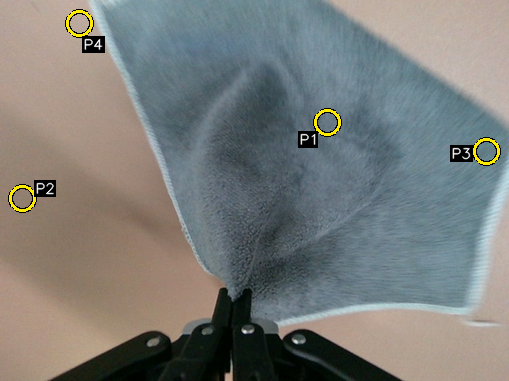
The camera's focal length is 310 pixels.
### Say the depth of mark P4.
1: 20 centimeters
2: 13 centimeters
1: 20 centimeters

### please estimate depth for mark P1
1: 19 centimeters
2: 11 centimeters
1: 19 centimeters

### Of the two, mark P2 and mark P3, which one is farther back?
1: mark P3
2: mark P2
2: mark P2

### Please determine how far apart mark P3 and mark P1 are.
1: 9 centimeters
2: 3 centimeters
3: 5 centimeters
1: 9 centimeters

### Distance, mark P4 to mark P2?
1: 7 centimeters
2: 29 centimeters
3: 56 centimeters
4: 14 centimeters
4: 14 centimeters

